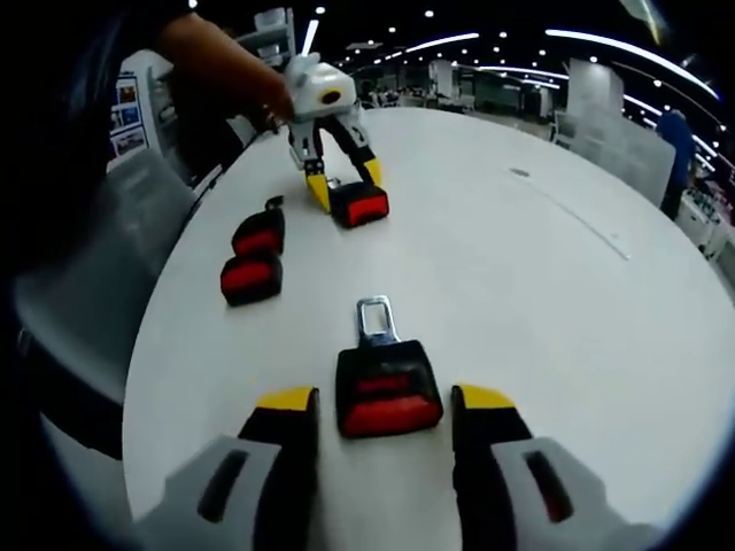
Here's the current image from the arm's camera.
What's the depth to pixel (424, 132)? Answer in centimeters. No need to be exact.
Pixel (424, 132) sits about 63 centimeters away.
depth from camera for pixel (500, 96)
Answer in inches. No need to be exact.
Estimated at 145 inches.
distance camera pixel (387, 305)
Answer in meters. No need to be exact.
Roughly 0.16 meters.
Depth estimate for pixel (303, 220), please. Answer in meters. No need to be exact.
0.27 meters.
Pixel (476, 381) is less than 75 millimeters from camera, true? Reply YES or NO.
NO
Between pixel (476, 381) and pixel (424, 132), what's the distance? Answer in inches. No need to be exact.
I'd say 28 inches.
